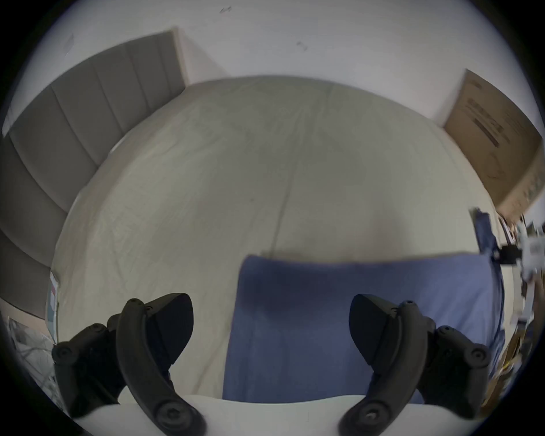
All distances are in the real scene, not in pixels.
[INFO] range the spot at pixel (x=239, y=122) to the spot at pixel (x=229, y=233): 25.0 cm
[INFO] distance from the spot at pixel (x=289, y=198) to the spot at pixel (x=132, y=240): 21.7 cm
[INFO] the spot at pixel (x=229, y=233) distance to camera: 17.2 cm
